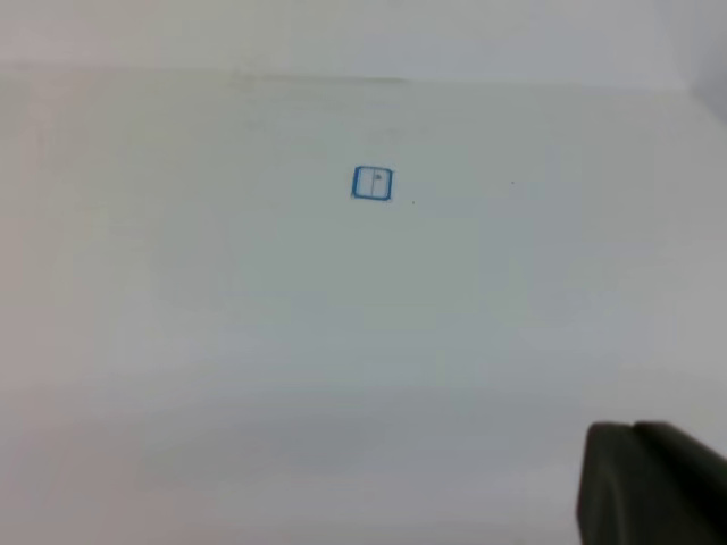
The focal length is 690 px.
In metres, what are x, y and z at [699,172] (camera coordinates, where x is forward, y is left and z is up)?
(0.456, -0.227, 0.079)

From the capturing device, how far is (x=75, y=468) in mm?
241

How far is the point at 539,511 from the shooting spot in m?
0.25

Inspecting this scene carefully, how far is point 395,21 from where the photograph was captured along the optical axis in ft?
1.63

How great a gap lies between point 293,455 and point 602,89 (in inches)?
16.55

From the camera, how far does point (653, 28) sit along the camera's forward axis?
50.6 cm

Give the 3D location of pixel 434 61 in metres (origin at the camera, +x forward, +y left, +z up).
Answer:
(0.518, -0.062, 0.172)

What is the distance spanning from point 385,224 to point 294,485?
6.78 inches

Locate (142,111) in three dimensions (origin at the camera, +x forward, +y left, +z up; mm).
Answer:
(455, 136, 118)

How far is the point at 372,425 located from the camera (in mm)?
268

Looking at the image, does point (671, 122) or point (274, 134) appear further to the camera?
point (671, 122)

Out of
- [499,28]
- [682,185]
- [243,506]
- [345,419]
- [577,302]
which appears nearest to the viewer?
[243,506]

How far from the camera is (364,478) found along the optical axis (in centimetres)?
24.9

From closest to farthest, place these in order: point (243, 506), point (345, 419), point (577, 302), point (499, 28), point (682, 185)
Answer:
point (243, 506)
point (345, 419)
point (577, 302)
point (682, 185)
point (499, 28)

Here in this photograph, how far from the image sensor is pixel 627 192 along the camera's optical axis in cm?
42.5

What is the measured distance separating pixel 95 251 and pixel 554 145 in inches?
11.78

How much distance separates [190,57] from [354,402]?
1.121 feet

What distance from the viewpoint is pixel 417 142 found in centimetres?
45.0

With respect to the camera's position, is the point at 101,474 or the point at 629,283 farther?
the point at 629,283

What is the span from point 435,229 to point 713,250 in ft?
0.51

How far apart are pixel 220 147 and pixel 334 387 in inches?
8.17

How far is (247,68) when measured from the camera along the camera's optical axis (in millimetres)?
518

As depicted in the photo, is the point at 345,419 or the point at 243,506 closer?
the point at 243,506
